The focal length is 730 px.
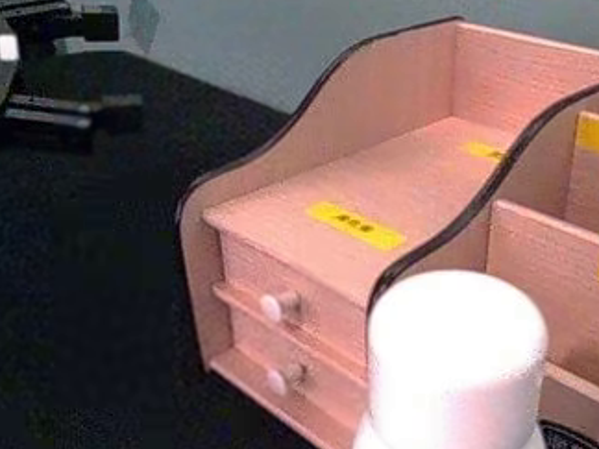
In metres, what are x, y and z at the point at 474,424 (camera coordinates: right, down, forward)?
(0.032, 0.037, 0.131)

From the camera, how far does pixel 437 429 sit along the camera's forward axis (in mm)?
132

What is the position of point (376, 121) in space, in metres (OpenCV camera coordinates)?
(0.040, -0.054, 0.379)

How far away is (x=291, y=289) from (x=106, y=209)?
10.03 inches

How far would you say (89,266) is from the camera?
1.489 ft

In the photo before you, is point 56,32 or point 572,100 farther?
point 56,32

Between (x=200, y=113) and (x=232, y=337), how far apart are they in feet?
1.212

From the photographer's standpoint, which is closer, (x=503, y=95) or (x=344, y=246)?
(x=344, y=246)

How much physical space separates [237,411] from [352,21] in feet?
1.175

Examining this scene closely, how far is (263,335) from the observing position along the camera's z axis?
33.3cm

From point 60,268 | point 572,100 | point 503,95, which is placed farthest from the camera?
point 60,268

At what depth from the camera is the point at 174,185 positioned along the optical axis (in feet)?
1.815

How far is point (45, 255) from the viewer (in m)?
0.468

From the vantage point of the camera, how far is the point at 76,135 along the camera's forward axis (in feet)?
1.151

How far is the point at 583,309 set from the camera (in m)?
0.254

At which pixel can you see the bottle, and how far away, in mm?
[455,444], 133 mm

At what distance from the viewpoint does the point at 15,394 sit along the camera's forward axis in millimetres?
355

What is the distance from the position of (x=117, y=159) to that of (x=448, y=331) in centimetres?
49.7
